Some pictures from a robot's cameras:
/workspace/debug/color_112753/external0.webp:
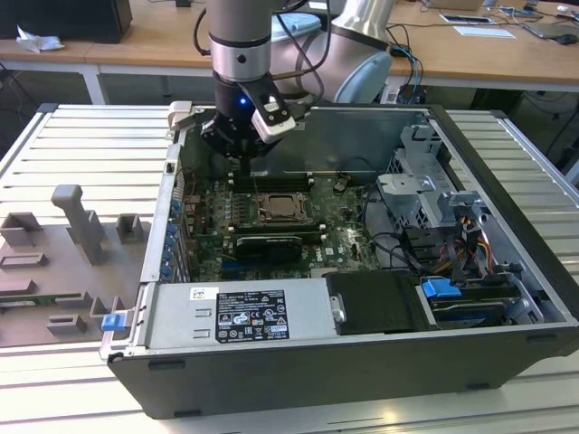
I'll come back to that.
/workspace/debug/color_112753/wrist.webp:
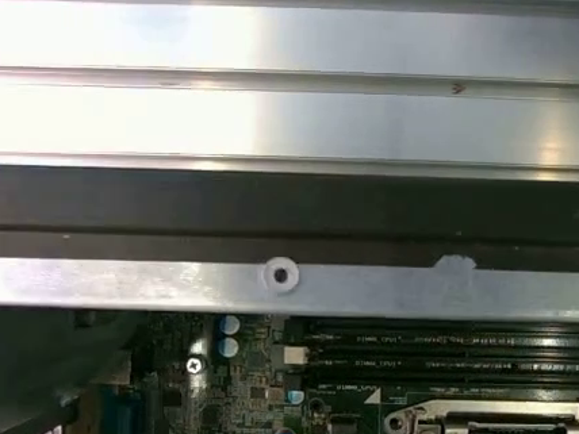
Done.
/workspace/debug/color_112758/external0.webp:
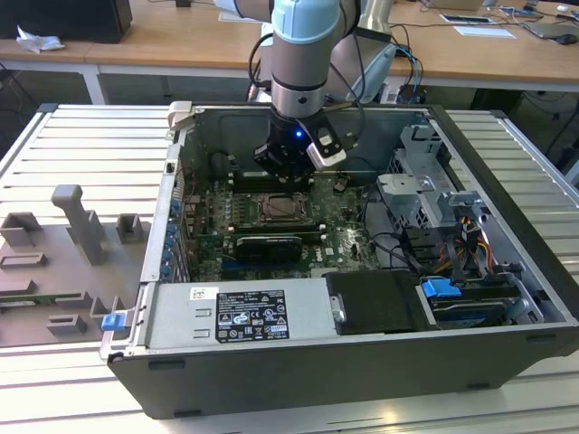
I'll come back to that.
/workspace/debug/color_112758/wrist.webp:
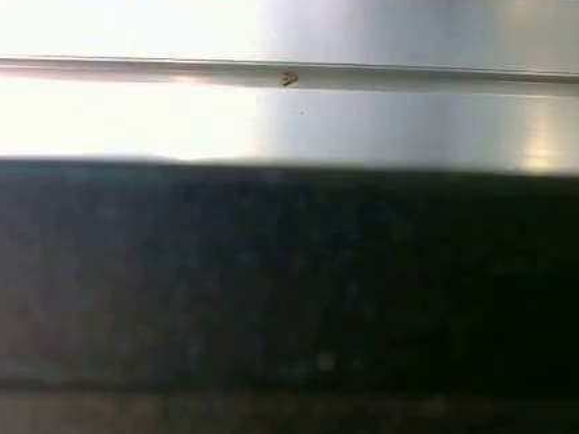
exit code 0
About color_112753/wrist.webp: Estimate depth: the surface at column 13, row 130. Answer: 26.2 centimeters
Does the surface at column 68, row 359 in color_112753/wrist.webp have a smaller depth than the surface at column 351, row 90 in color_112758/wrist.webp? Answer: yes
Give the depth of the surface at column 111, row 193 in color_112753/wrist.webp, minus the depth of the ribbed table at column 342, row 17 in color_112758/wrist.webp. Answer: -13.4 centimeters
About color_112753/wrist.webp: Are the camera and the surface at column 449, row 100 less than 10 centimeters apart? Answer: no
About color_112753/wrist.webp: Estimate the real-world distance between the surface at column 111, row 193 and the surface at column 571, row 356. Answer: 19.9 centimeters
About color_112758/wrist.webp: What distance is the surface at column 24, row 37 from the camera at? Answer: 21.4 centimeters
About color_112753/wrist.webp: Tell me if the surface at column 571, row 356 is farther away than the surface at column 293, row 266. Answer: yes
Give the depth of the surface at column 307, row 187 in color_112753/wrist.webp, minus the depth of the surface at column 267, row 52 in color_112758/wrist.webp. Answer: -13.8 centimeters
